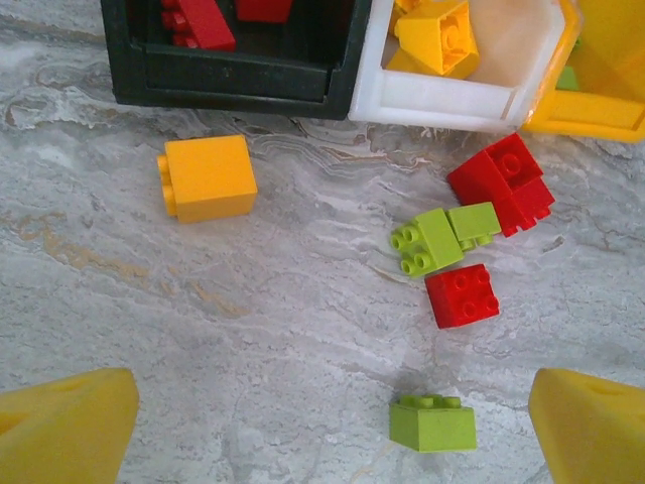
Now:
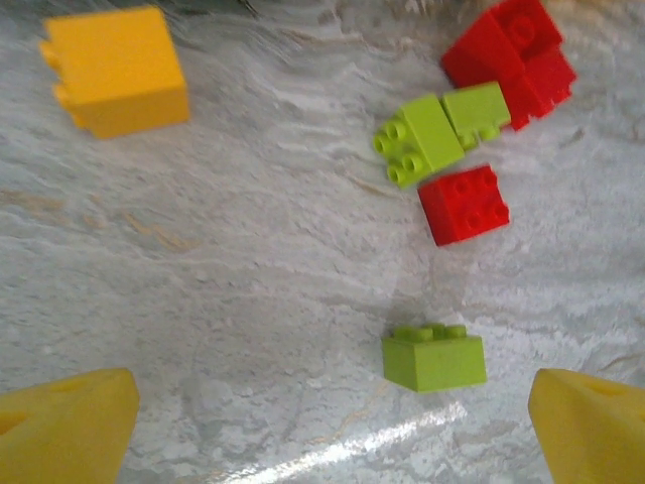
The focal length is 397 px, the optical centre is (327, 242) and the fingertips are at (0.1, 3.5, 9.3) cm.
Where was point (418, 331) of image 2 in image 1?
[421, 399]
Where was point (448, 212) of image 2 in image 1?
[449, 301]
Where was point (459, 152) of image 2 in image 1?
[459, 255]
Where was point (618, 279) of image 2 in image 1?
[593, 369]
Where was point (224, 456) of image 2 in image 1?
out of view
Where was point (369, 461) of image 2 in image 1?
out of view
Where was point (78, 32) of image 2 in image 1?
[186, 151]
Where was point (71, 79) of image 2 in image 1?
[176, 184]
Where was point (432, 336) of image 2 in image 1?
[432, 404]
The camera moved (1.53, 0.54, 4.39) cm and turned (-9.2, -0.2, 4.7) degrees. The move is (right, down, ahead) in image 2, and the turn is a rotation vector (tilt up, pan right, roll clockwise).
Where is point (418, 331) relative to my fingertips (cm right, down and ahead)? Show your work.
Same point in image 1: (421, 399)
Lens distortion: small
With the camera's turn undone = (421, 399) rotated by (9.2, 0.2, -4.7) degrees = (427, 322)
Shift in x = 427 - 418 = 9 px, too small to triangulate
Depth ≈ 16.5 cm
Right of the camera = (x - centre x) * depth / focal length = (418 - 327) * 16.5 / 397 = 3.8 cm
Down from the camera = (y - centre y) * depth / focal length = (331 - 242) * 16.5 / 397 = 3.7 cm
Offset = (right, down, depth) - fingertips = (3.8, 3.7, 16.5) - (0.1, 3.5, 9.3) = (3.7, 0.2, 7.2) cm
Between the fingers? no
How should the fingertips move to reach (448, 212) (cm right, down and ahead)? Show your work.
Same point in image 1: (449, 301)
Lens distortion: small
With the camera's turn undone = (449, 301) rotated by (9.2, 0.2, -4.7) degrees = (451, 227)
Shift in y = 227 - 212 = 15 px
Pixels from centre = 227 - 242 = -15 px
Depth = (focal length * move down - pixels from centre * move ahead) / shift = (397 * 0.54 - (-15) * 4.39) / 15 = (214.38 - (-65.85)) / 15 = 280.23 / 15 = 18.7 cm
Right of the camera = (x - centre x) * depth / focal length = (448 - 327) * 18.7 / 397 = 5.7 cm
Down from the camera = (y - centre y) * depth / focal length = (212 - 242) * 18.7 / 397 = -1.4 cm
Offset = (right, down, depth) - fingertips = (5.7, -1.4, 18.7) - (0.1, 3.5, 9.3) = (5.6, -4.9, 9.4) cm
Between the fingers? no
